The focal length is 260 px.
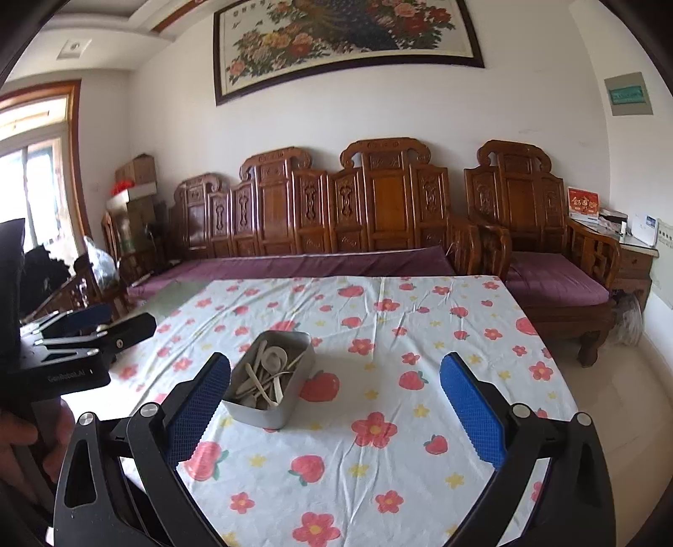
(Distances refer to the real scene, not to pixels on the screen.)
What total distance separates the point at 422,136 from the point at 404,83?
353mm

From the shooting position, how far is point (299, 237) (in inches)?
61.48

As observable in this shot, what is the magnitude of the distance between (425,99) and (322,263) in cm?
114.4

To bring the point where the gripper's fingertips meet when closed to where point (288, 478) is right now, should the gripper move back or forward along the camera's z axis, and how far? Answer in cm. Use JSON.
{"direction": "forward", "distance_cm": 15.4}

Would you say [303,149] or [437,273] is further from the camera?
[303,149]

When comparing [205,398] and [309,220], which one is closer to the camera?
[205,398]

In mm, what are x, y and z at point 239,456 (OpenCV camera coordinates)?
(-148, 266, 315)

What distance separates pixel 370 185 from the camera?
1.389 metres

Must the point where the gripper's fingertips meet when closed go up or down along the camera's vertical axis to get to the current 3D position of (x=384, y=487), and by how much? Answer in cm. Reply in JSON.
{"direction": "down", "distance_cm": 22.9}

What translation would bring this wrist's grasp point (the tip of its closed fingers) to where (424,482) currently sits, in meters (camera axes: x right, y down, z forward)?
(0.117, 0.225, 0.124)

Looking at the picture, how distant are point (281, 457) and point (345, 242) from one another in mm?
1285

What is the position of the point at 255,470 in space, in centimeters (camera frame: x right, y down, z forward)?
(-11.7, 27.3, 29.4)

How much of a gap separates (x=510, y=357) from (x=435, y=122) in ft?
4.409

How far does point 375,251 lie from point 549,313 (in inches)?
38.51

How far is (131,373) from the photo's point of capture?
49.0 centimetres

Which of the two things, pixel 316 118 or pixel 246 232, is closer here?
pixel 316 118

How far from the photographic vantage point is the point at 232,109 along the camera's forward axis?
55.65 inches

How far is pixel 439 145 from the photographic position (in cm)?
125.3

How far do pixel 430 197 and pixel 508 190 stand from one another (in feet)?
1.599

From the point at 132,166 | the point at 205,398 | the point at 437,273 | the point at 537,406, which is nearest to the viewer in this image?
the point at 205,398

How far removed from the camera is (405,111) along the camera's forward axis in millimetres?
1216

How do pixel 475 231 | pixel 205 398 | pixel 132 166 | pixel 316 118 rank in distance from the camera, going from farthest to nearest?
pixel 132 166 > pixel 316 118 > pixel 475 231 > pixel 205 398

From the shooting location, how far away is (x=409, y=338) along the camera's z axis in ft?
1.793

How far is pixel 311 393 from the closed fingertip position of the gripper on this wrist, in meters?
0.350

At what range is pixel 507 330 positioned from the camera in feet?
1.656

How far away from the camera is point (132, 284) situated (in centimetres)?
144.2

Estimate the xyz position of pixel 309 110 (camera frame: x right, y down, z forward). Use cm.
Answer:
(-15.9, -107.3, 133.6)
